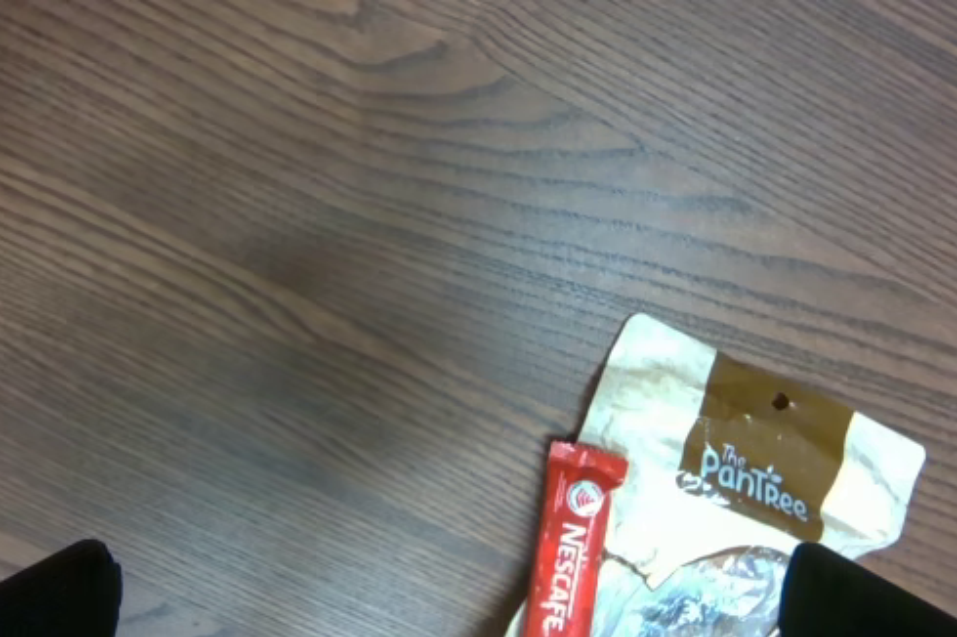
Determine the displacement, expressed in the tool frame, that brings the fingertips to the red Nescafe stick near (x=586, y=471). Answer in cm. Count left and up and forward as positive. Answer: [-6.2, -9.6, 15.4]
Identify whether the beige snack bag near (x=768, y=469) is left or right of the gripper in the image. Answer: right
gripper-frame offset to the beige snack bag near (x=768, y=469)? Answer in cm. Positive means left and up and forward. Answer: [-14.4, -9.7, 15.8]
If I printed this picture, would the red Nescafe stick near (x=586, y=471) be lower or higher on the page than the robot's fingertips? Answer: higher
